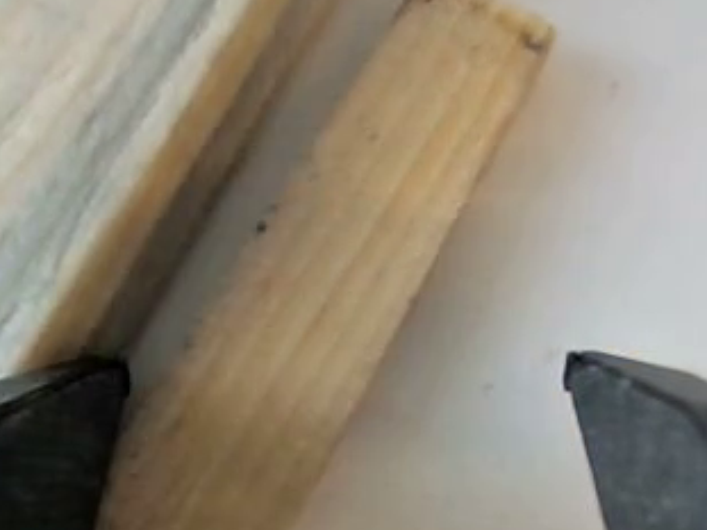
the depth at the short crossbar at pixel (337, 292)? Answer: Somewhere near 98 mm.
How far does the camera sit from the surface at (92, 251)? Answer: Looks like 90 mm.
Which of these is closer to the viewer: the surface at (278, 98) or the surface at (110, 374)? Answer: The surface at (110, 374), I think.
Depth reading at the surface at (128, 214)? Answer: Roughly 92 mm from the viewpoint.
